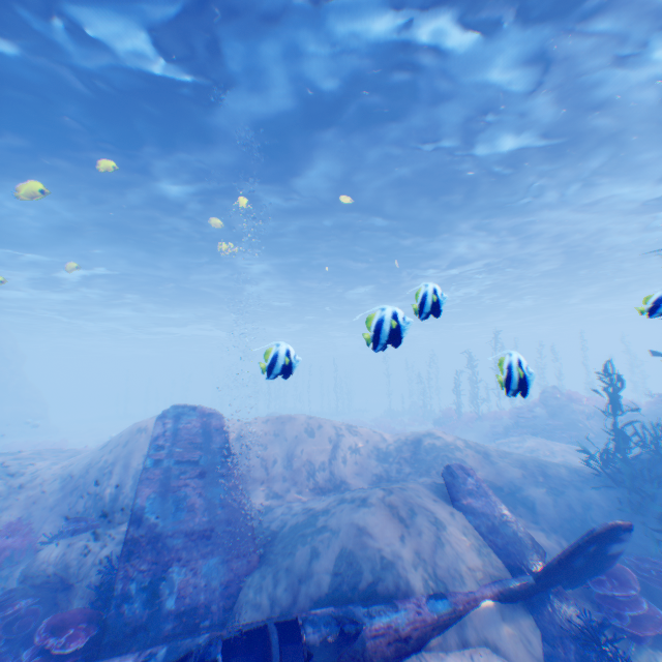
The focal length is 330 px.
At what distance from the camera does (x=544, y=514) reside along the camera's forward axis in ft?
27.0

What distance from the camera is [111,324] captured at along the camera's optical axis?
4228 cm

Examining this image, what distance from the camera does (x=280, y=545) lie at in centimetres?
680

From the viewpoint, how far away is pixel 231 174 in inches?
515

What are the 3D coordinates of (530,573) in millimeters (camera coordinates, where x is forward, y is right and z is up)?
(5773, 3473, -4231)

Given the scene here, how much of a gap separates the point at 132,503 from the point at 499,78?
16170mm

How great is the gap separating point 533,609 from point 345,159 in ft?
43.8

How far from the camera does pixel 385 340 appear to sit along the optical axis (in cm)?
430

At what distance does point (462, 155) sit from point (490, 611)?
1341 centimetres

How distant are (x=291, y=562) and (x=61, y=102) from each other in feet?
44.1

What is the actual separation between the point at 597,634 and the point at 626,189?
700 inches

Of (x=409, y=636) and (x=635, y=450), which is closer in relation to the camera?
(x=409, y=636)

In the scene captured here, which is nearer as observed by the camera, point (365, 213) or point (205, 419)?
point (205, 419)

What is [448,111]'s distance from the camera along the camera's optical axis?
1035cm

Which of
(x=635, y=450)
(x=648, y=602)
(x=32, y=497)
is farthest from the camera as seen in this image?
(x=635, y=450)

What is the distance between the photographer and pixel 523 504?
27.7 feet

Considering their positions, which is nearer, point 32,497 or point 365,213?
point 32,497

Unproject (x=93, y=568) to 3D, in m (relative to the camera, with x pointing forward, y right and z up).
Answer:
(7.06, -5.07, -5.07)

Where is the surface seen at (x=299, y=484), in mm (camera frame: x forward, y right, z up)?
(9805, -935, -4550)

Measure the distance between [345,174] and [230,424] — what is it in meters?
10.7

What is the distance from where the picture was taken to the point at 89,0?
7074 mm

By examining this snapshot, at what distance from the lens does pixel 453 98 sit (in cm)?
990

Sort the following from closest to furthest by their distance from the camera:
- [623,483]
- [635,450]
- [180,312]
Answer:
[623,483]
[635,450]
[180,312]
